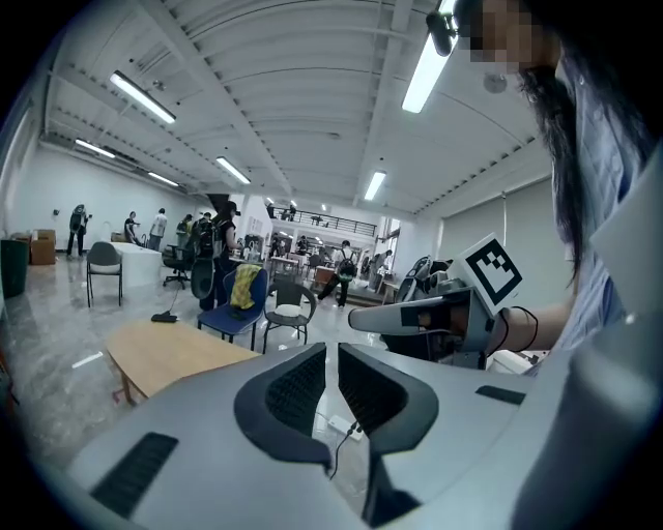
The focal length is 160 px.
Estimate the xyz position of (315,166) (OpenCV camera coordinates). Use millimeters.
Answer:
(-355, -2134, 2856)

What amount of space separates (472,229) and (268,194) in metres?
4.957

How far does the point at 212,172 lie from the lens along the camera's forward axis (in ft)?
10.771

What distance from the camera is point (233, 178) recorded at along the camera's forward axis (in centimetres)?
379.8

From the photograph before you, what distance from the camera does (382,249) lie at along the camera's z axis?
4.305 m

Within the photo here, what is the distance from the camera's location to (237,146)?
90.68 inches

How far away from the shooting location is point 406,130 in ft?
5.034

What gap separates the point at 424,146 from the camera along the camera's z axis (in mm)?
1701

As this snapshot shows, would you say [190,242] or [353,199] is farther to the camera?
[353,199]

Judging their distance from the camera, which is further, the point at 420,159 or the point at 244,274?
the point at 420,159

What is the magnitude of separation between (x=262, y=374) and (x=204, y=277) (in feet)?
6.448

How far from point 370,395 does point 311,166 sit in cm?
361.3

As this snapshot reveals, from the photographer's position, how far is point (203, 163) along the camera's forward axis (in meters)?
2.780

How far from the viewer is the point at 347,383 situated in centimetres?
9.5

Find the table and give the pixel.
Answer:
(166,352)

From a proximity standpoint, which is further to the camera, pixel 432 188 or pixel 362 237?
pixel 362 237

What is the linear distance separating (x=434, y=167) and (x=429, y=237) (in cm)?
164.8

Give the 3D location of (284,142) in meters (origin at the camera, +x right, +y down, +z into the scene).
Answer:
(-0.832, -2.198, 2.185)
